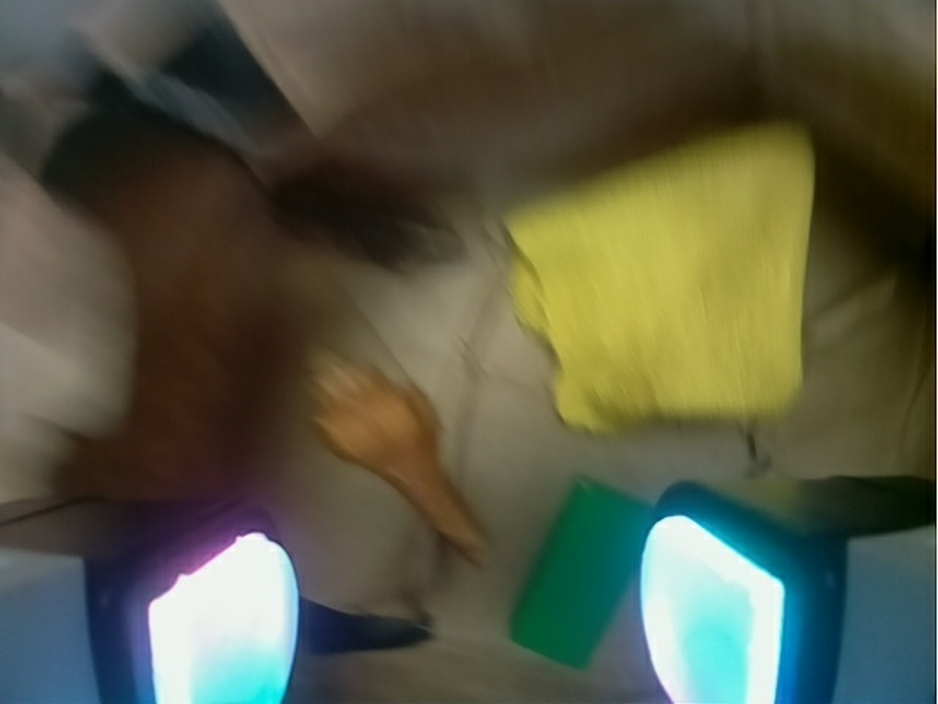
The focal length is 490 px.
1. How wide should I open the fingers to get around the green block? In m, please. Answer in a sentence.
The green block is approximately 0.031 m in width.
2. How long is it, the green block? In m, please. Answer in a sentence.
Taking its longest dimension, the green block measures about 0.063 m.
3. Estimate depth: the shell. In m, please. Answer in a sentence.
The shell has a depth from the camera of 0.158 m.
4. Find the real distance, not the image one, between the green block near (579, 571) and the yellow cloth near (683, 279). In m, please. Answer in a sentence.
From the green block to the yellow cloth it is 0.101 m.
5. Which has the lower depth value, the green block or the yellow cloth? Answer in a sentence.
The green block and the yellow cloth differ in depth, and the closer of them is the yellow cloth.
